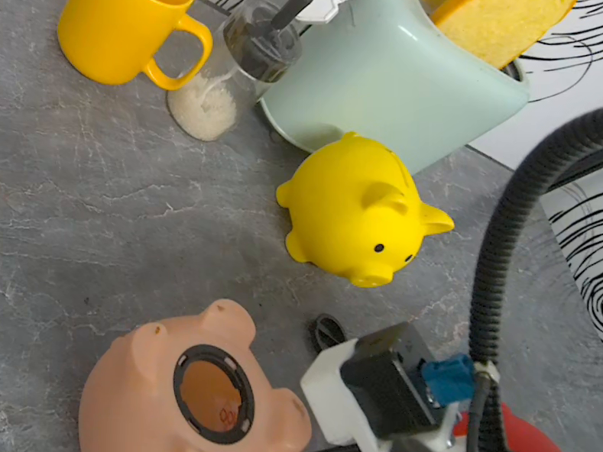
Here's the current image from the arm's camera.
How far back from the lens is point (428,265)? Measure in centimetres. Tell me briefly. The camera is separated from point (428,265) by 64.0cm.
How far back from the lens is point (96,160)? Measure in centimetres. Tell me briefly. The camera is separated from point (96,160) by 36.4cm.
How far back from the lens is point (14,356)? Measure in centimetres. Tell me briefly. The camera is separated from point (14,356) by 27.1cm.
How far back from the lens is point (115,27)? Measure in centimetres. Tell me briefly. The camera is separated from point (115,27) by 34.4cm.
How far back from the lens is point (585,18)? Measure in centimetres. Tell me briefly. The camera is separated from point (585,18) by 74.7cm.
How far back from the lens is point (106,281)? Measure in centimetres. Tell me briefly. The camera is separated from point (106,281) by 33.4cm.
